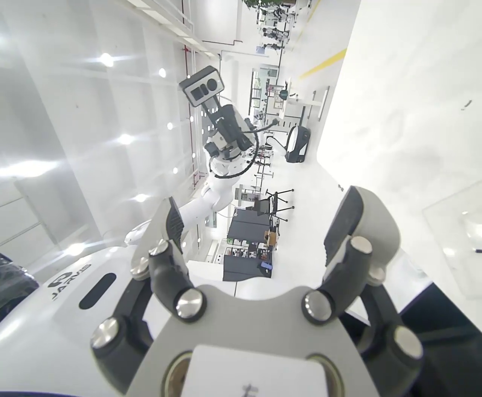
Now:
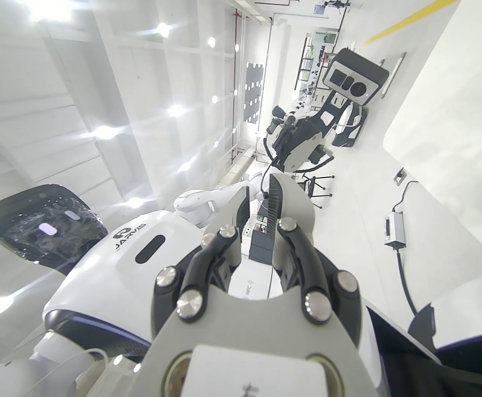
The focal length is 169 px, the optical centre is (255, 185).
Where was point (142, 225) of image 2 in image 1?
[87, 266]
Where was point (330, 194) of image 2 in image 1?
[293, 207]
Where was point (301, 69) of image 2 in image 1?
[252, 97]
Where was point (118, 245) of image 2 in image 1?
[55, 293]
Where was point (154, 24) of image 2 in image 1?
[95, 54]
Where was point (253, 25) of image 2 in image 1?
[203, 59]
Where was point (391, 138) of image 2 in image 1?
[322, 153]
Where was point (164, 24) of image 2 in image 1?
[107, 55]
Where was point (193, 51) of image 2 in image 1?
[142, 81]
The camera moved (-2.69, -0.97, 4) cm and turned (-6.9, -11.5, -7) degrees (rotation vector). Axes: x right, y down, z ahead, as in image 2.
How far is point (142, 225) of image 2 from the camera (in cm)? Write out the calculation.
Match in image 1: (87, 266)
Lens distortion: small
Corrected for the turn = (87, 266) rotated by (6.9, 11.5, 7) degrees = (143, 217)
Disparity in y = 217 - 225 = -8 px, too small to triangulate
Estimated depth ≈ 38.6 cm
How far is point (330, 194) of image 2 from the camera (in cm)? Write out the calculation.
Match in image 1: (293, 207)
Lens distortion: small
Corrected for the turn = (293, 207) rotated by (6.9, 11.5, 7) degrees = (328, 194)
Disparity in x = 328 - 330 = -2 px, too small to triangulate
Estimated depth ≈ 327.9 cm
